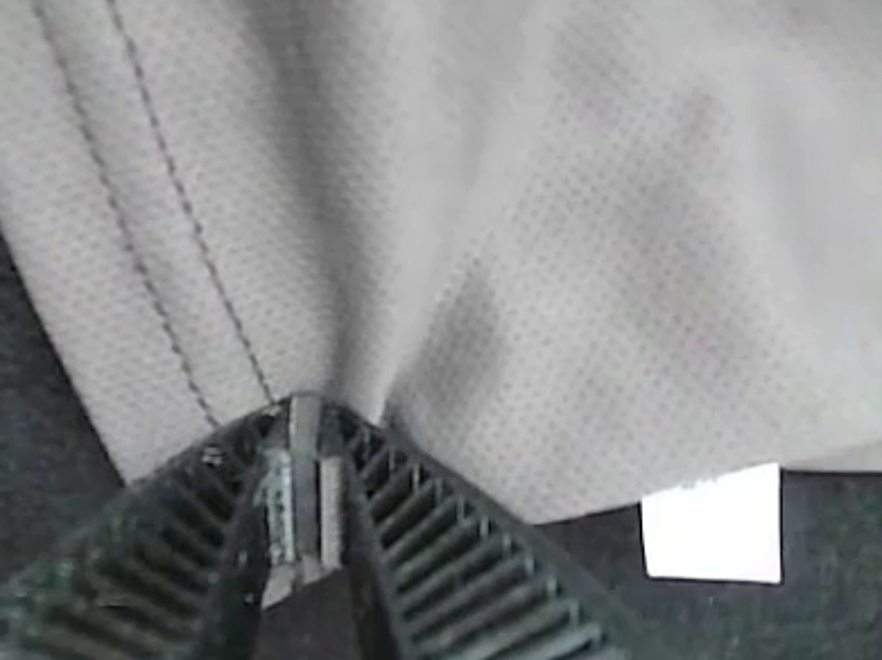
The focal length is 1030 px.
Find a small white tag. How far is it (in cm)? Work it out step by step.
Location: (713, 525)
Opposite edges: (641, 524), (781, 524)
Span in pixels = 781 - 641 = 140 px
True span ≈ 2.5 cm
Distance = focal length · true span / span in pixels = 1030 · 2.5 / 140 = 18.4 cm
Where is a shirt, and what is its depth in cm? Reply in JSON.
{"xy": [607, 136], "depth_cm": 15.9}
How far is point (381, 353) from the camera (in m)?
0.153
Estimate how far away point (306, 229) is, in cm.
15.3
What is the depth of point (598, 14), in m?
0.156
